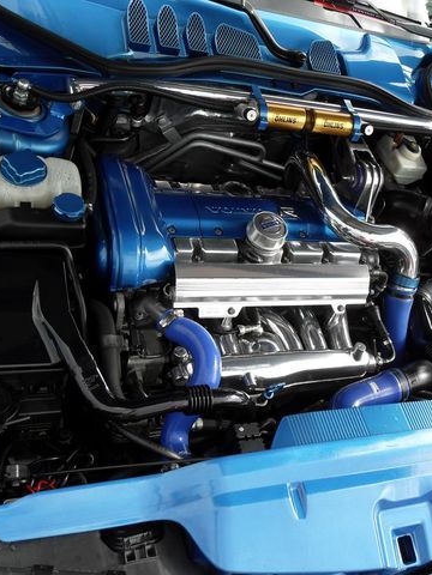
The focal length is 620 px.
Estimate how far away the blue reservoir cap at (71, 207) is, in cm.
114.1
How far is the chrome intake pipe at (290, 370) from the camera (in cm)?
129.9
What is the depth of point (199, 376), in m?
1.087
